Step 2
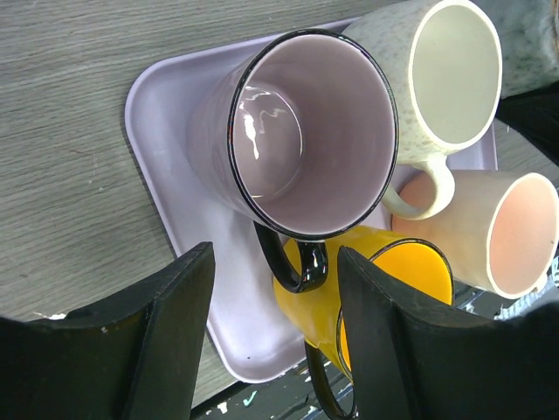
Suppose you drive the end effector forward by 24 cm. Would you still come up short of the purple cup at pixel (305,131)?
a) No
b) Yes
a
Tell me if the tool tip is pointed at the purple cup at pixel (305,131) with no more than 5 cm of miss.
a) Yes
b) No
a
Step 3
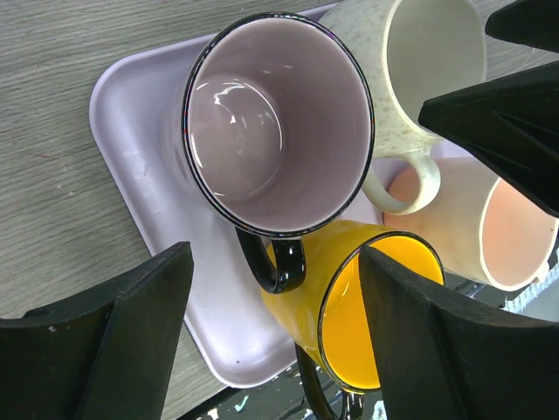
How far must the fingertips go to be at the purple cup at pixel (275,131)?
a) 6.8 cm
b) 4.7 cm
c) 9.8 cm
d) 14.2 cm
c
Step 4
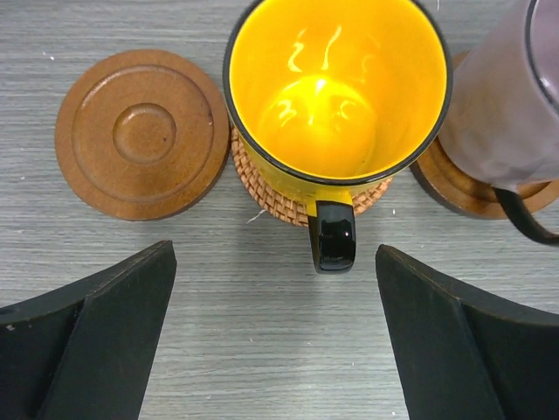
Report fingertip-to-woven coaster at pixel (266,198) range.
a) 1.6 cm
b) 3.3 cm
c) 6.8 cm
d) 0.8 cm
c
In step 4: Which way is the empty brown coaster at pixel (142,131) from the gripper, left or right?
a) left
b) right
a
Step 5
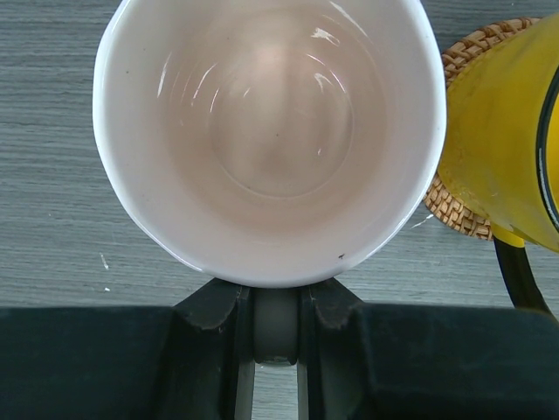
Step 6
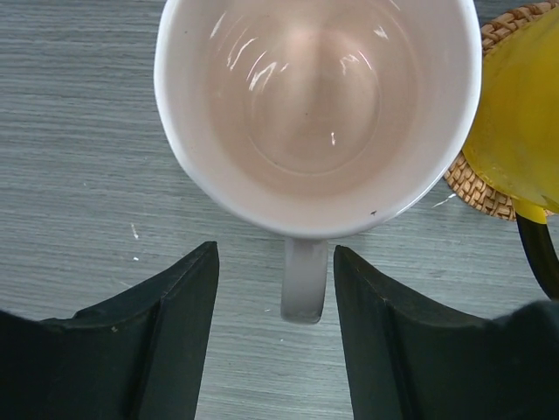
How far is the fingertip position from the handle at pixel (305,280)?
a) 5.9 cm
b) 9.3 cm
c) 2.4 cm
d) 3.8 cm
d
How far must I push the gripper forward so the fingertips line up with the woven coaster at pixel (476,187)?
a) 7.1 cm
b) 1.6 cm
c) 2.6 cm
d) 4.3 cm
d
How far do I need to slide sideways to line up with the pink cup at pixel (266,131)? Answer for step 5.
0.3 cm left
